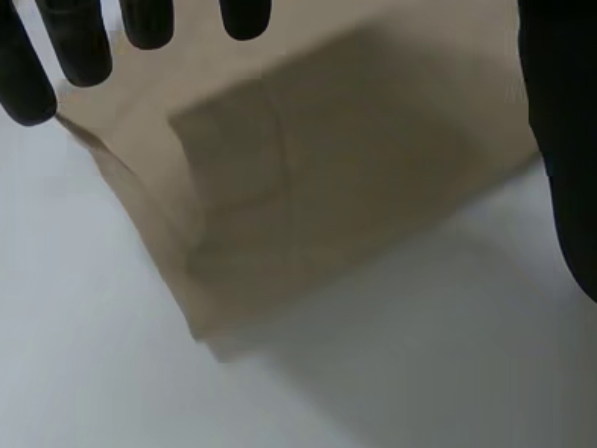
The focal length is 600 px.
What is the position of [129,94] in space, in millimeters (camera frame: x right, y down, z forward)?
(-90, -68, 315)

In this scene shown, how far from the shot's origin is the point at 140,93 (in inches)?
12.13

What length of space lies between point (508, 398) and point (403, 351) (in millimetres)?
30

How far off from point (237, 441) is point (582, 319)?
0.102 metres

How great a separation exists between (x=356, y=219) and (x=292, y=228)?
25 mm

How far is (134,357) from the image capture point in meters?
0.223

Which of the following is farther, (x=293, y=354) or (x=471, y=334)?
(x=293, y=354)

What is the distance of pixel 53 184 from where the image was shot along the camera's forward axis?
0.331 meters

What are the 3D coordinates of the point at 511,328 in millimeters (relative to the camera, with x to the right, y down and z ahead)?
(51, 26, 146)

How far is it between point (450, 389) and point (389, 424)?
0.018 meters

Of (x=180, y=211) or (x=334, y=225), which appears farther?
(x=180, y=211)

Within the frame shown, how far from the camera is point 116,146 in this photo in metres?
0.297

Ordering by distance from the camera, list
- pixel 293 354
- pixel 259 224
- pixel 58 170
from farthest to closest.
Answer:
pixel 58 170, pixel 259 224, pixel 293 354

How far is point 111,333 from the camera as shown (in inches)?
9.37

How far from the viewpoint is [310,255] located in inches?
7.61

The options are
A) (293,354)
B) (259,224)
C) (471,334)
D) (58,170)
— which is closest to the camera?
(471,334)

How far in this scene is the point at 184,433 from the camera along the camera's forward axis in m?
0.191

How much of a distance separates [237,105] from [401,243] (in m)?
0.110

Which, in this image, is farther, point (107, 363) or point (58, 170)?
point (58, 170)

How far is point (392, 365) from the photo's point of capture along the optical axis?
16.0 cm

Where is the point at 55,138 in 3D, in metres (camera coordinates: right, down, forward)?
(-0.149, -0.052, 0.358)

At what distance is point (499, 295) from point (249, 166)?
11.2 cm

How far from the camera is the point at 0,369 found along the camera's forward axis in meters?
0.276
